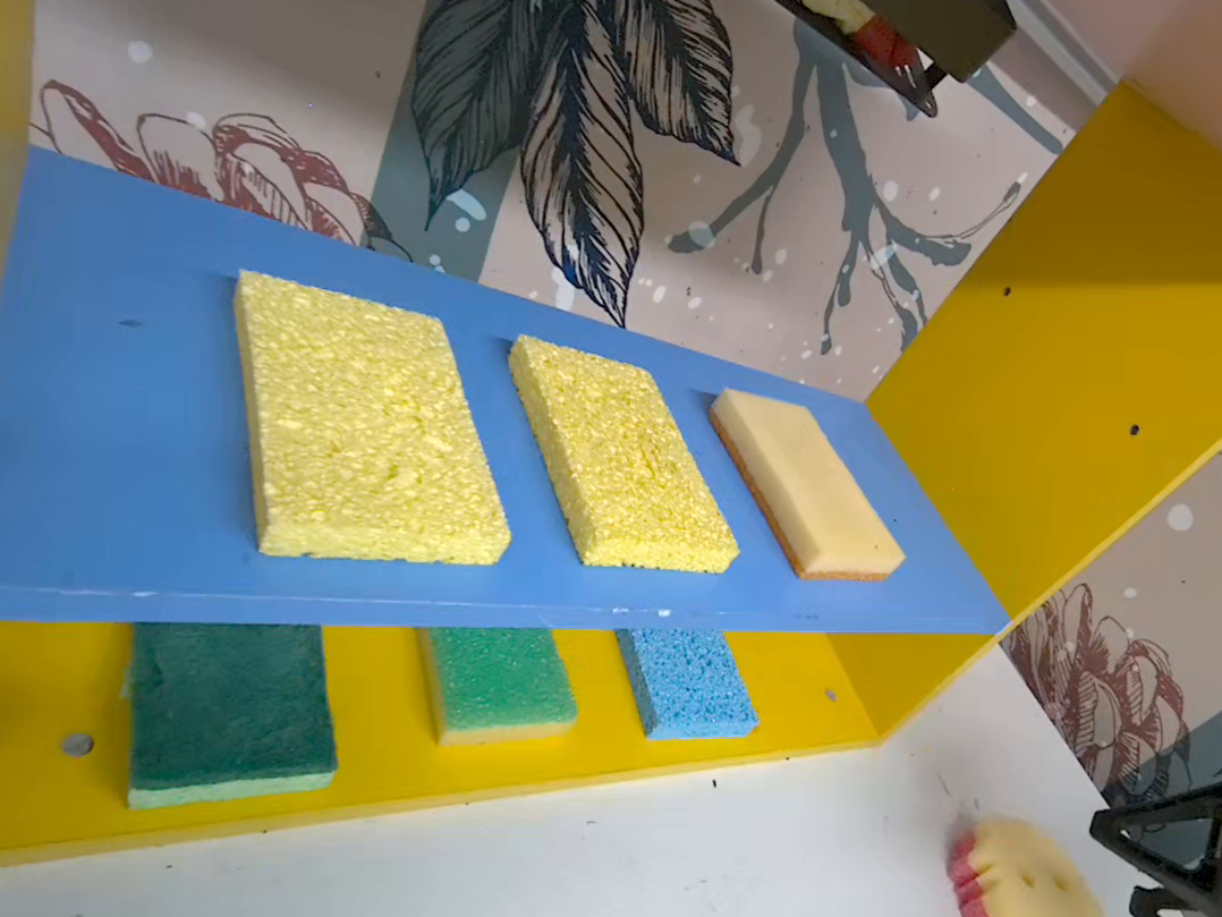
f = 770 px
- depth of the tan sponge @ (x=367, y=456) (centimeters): 25.9
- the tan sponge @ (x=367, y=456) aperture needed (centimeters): 7.6
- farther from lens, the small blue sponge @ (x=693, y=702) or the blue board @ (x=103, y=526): small blue sponge
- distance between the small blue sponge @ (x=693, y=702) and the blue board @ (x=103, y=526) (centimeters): 30.9
